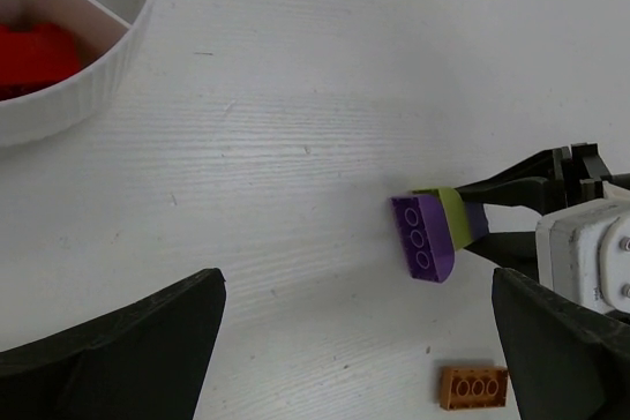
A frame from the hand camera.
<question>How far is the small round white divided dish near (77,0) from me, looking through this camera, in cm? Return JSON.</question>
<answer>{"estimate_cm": 15.7}</answer>
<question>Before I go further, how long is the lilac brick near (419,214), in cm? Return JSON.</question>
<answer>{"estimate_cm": 6.2}</answer>
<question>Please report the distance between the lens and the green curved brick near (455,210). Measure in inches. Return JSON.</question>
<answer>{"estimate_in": 12.4}</answer>
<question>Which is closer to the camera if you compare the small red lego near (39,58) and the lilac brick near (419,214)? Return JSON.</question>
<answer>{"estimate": "small red lego"}</answer>
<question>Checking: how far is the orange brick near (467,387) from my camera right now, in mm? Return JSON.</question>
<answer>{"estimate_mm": 349}</answer>
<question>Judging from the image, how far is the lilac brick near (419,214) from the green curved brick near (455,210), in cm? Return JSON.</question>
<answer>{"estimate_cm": 2.8}</answer>
